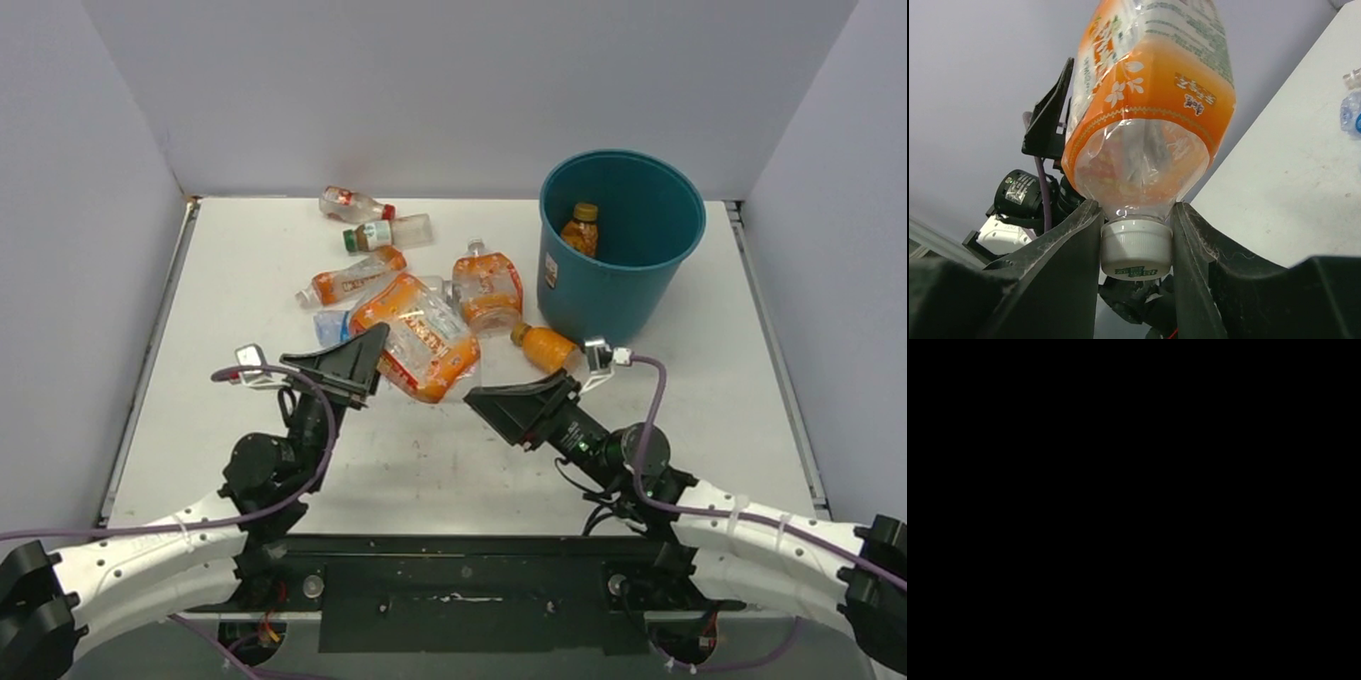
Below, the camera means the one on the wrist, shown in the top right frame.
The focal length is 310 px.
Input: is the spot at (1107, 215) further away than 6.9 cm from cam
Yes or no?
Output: Yes.
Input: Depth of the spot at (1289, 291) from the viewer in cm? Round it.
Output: 4 cm.
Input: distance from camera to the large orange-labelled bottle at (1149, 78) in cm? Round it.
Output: 13 cm.
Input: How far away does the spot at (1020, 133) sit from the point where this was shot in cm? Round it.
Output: 70 cm.
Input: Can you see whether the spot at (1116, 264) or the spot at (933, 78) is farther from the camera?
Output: The spot at (933, 78).
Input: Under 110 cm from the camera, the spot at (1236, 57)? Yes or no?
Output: Yes.
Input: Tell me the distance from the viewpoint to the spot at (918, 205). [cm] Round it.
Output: 70 cm.
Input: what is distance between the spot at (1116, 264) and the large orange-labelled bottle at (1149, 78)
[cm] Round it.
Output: 8 cm.
